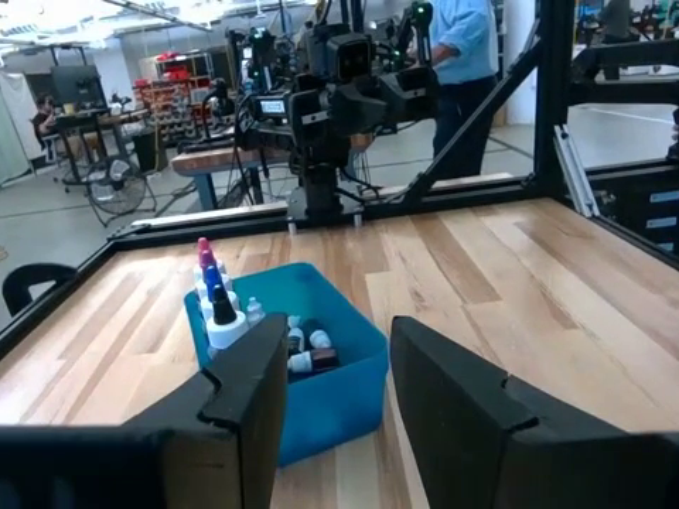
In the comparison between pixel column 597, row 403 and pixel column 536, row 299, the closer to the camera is pixel column 597, row 403.
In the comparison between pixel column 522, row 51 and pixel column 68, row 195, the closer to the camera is pixel column 522, row 51.
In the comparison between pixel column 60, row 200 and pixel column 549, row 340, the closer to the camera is pixel column 549, row 340.
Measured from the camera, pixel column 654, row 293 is 47 cm away.
